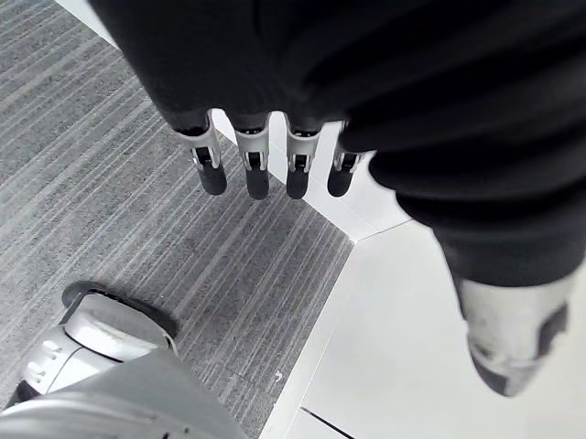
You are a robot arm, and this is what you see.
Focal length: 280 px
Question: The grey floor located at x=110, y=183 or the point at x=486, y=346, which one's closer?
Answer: the point at x=486, y=346

